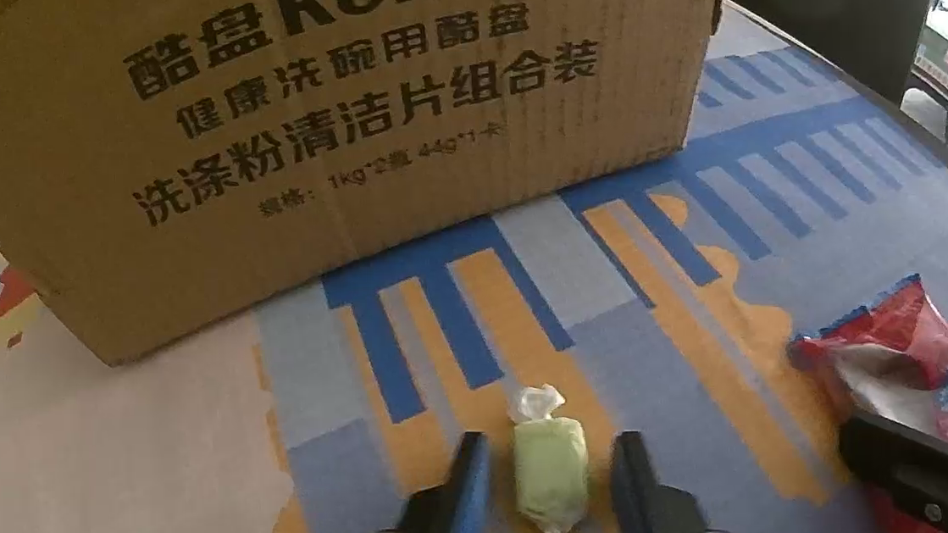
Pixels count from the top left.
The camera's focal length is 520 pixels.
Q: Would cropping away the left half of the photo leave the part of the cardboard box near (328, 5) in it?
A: no
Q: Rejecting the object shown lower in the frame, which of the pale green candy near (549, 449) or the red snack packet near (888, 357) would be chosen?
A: the red snack packet
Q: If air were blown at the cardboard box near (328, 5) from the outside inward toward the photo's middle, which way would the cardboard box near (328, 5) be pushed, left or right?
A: right
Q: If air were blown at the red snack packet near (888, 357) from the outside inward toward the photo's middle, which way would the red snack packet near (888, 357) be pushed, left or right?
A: left
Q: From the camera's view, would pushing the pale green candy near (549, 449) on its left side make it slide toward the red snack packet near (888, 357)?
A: yes
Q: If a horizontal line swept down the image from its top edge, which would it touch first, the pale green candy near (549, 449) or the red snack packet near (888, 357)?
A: the red snack packet
